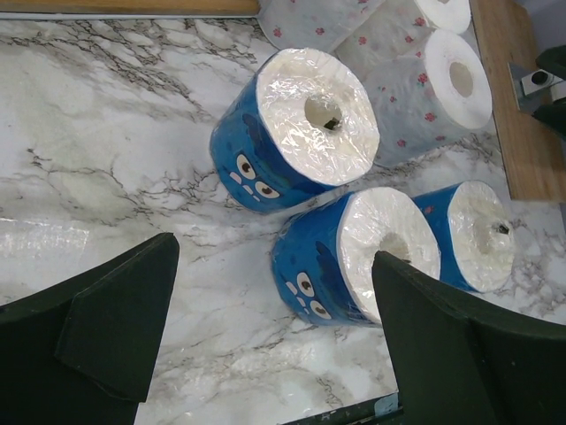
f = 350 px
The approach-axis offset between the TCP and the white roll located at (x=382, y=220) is 9 centimetres.
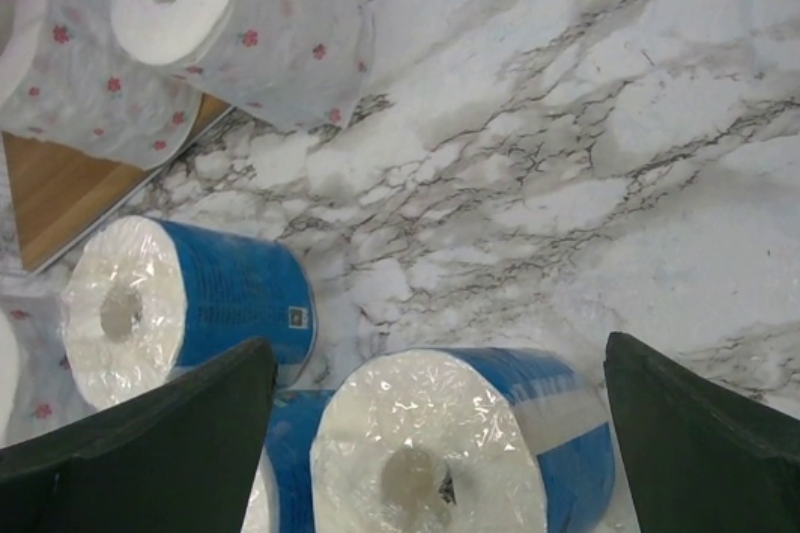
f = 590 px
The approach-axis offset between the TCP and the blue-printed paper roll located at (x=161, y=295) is 11 centimetres.
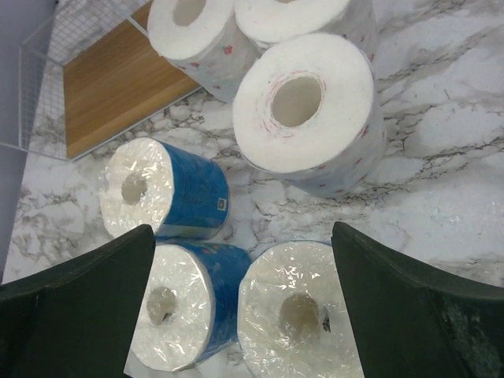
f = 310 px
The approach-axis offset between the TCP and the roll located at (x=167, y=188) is 11 centimetres.
